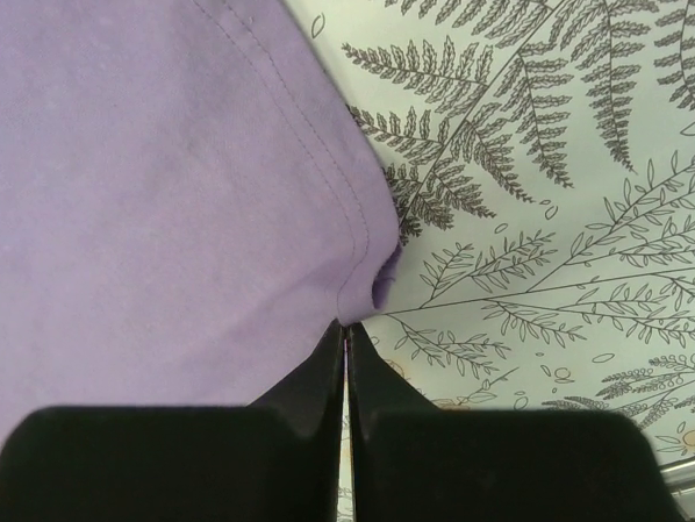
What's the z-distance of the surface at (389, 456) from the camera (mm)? Approximately 34 millimeters.
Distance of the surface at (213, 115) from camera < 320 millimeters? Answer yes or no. yes
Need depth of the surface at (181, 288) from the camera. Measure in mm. The surface at (181, 288) sits about 193 millimeters away.
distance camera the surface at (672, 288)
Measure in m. Looks like 0.158 meters.
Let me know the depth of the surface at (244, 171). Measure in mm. About 162 millimeters.
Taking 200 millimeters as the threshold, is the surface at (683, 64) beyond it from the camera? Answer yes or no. no
